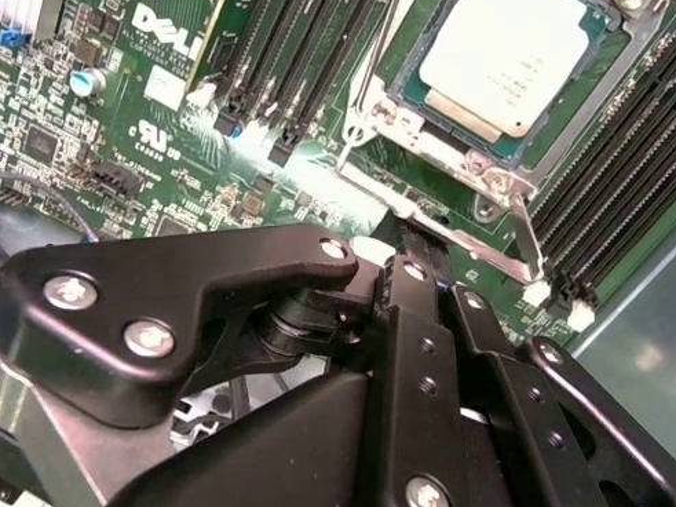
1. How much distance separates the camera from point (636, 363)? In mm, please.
About 181 mm from the camera.
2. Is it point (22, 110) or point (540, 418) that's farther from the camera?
I think point (22, 110).
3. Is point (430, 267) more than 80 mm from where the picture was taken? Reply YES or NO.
YES
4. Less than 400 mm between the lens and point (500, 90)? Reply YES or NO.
YES
